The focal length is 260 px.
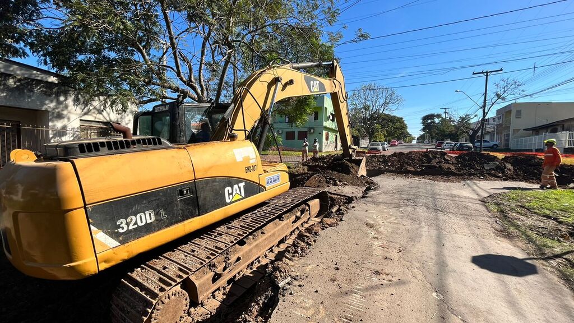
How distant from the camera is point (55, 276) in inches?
76.5

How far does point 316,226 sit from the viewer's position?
203 inches

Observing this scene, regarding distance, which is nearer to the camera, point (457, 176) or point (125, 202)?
point (125, 202)

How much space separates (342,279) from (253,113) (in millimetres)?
2798

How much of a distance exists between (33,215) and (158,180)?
2.78ft

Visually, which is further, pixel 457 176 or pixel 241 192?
pixel 457 176

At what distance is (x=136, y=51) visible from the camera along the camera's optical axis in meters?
9.62

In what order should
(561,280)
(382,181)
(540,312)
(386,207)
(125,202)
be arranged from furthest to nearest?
(382,181)
(386,207)
(561,280)
(540,312)
(125,202)

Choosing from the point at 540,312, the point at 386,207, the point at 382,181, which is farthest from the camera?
the point at 382,181

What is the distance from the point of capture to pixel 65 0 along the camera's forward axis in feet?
25.5

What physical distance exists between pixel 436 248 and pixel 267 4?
1015 centimetres

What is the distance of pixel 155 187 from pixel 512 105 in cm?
5096

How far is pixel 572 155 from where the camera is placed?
61.3 ft

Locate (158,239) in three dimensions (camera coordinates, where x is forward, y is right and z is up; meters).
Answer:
(2.41, -1.17, -0.71)

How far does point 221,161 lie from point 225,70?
30.8ft

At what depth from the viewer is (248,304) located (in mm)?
2881

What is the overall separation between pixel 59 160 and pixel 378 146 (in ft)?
106

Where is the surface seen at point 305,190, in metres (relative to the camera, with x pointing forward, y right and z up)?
(5.66, 0.40, -0.63)

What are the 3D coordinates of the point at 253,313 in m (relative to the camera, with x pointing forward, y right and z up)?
(2.57, -0.33, -1.47)

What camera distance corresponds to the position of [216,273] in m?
2.80

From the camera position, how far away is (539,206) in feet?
20.1

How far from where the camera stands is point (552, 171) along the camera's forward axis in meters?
8.46

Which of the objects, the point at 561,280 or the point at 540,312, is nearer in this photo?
the point at 540,312
